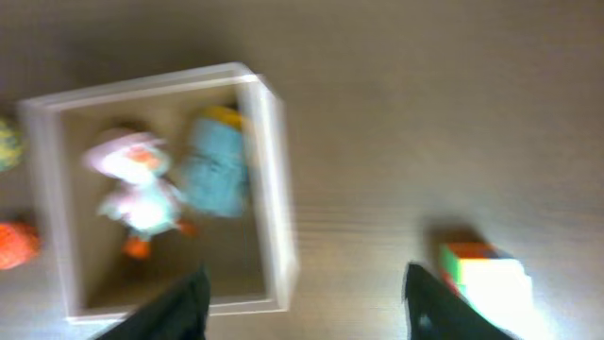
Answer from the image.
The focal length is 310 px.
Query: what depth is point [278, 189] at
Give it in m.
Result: Point [278, 189] sits about 0.302 m away.
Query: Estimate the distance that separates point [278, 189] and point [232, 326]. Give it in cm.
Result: About 17.4 cm.
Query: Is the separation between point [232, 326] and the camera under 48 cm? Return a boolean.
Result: true
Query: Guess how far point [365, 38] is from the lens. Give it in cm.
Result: 32.2 cm, roughly.
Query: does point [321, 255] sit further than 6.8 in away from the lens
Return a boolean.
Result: true
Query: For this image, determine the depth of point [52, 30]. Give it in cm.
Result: The depth is 35.4 cm.
